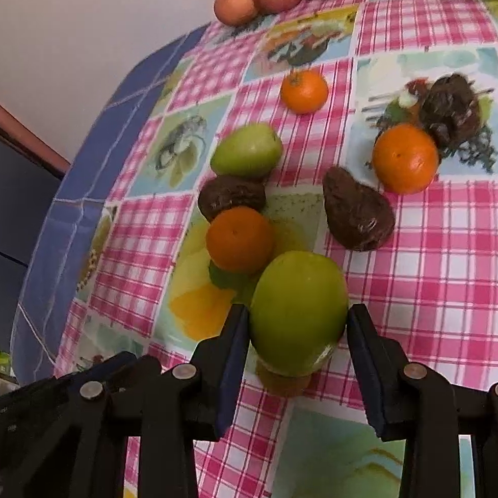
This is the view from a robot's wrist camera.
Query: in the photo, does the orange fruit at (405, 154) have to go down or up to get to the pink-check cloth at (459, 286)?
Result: Down.
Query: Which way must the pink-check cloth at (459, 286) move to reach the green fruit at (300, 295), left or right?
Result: Left.
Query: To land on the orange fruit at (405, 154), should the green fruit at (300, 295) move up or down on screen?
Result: Up.
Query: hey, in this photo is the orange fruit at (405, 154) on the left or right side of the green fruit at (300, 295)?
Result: Right.
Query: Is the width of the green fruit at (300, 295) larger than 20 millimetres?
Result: Yes.
